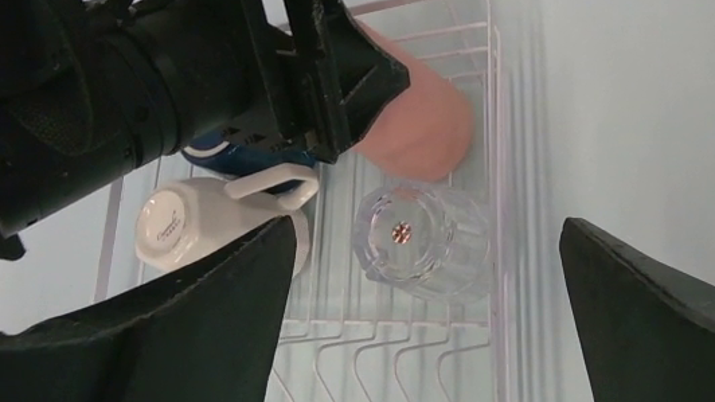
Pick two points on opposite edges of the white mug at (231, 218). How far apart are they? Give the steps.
Real size ≈ 12.1 cm
Edge pixels: (139, 217), (305, 219)
Size in pixels = √((305 - 139)² + (219 - 217)²) = 166 px
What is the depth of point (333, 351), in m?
0.429
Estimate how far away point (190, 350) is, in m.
0.087
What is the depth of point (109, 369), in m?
0.066
